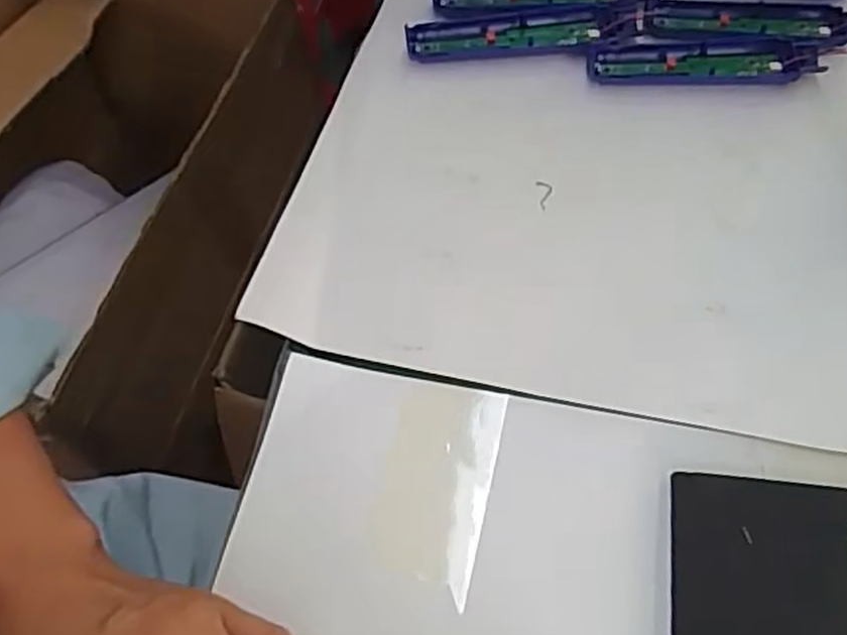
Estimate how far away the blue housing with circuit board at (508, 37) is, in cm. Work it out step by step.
Edge pixels: (405, 40), (636, 25)
True size ≈ 16.9 cm
Size in the image = √((636 - 405)² + (40 - 25)²) = 231 px
Focal length ≈ 770 px
Depth = focal length × true size / size in the image = 770 × 16.9 / 231 = 56.3 cm
